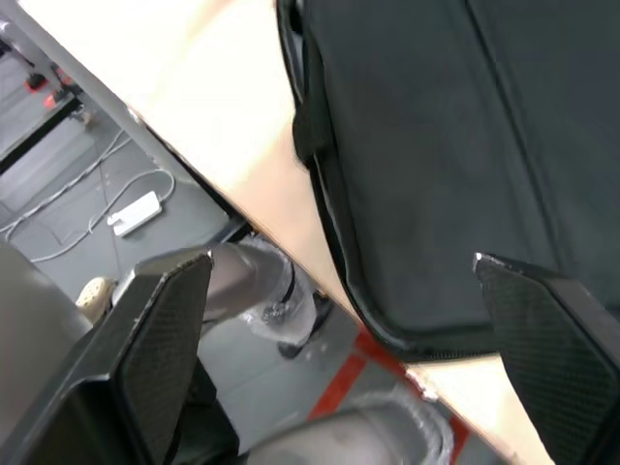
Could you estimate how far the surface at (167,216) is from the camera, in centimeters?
115.5 cm

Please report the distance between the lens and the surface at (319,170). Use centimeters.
22.0 cm

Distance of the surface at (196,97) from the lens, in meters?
0.296 m

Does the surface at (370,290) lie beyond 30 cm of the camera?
no

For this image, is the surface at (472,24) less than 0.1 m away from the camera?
no

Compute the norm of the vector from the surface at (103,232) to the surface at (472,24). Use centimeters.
124.1 cm

